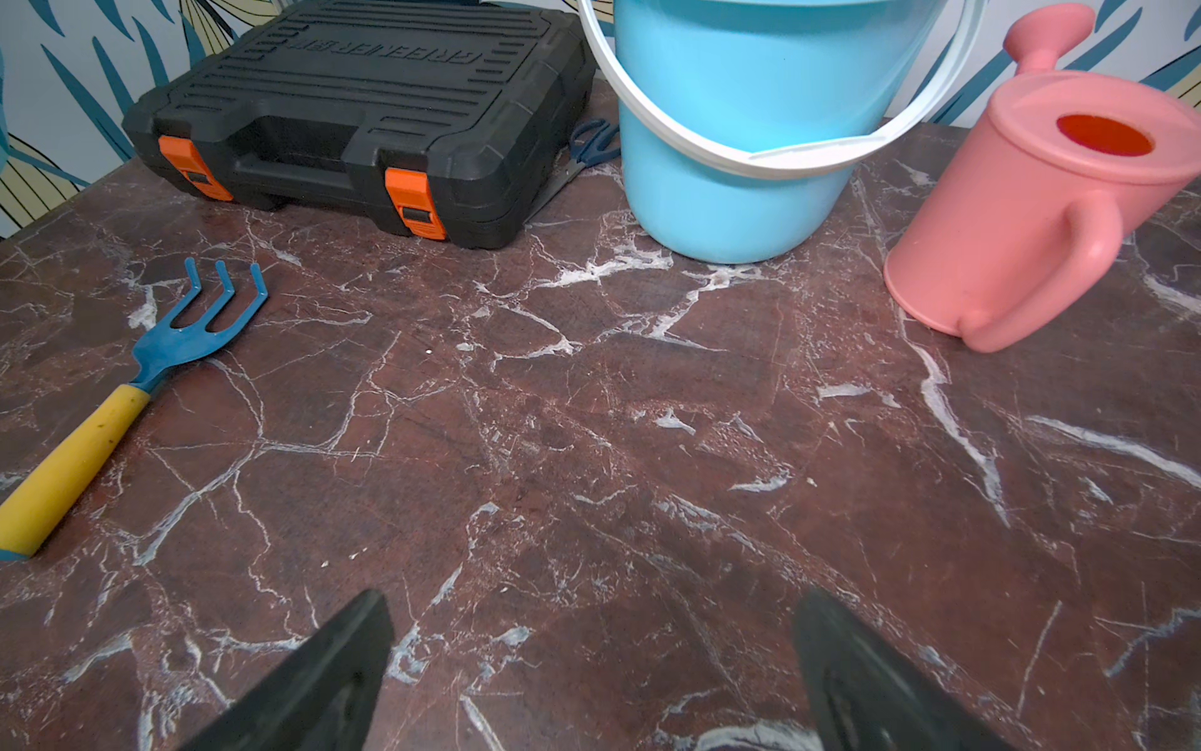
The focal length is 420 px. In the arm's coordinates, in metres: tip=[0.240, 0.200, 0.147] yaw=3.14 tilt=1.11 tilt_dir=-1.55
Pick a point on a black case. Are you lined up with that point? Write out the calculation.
Black case: at (363, 110)
Spot straight below the gripper: (606, 662)
Error right in the picture ≈ -0.190 m
Error up in the picture ≈ 0.345 m
Picture right, in the arm's axes = (cos(yaw), sin(yaw)) = (cos(3.14), sin(3.14)) = (-1.000, 0.002)
Picture up, in the arm's axes = (-sin(yaw), cos(yaw)) = (-0.002, -1.000)
Move = error right × picture right + error up × picture up = -0.190 × (-1.000, 0.002) + 0.345 × (-0.002, -1.000) = (0.189, -0.345) m
New position = tip + move = (0.240, 0.200) + (0.189, -0.345) = (0.429, -0.145) m
Length of the move = √(0.189² + (-0.345)²) = 0.393 m
Lined up (within 0.02 m)? 0.393 ≥ 0.02, so no
